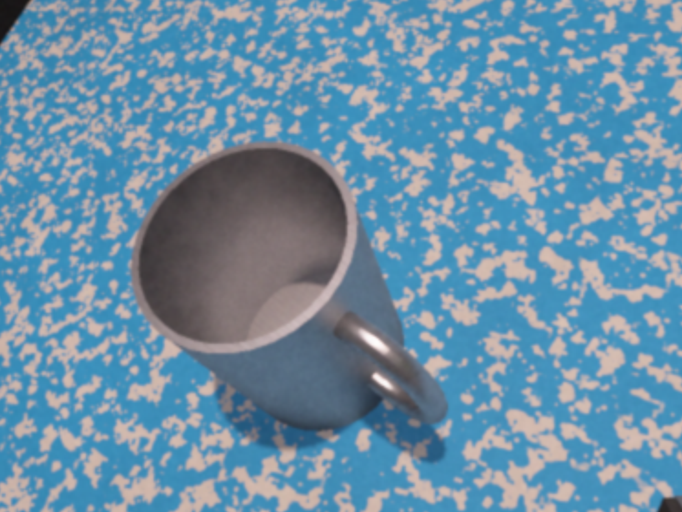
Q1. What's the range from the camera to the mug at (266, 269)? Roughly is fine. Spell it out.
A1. two hundred ninety-one millimetres

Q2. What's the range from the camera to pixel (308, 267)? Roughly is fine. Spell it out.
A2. three hundred two millimetres

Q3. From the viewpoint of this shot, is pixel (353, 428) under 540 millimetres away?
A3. yes

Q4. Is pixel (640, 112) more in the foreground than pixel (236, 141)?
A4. yes

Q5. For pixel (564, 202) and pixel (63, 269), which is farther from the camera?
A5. pixel (63, 269)

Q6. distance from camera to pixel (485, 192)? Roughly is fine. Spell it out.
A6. three hundred fourteen millimetres

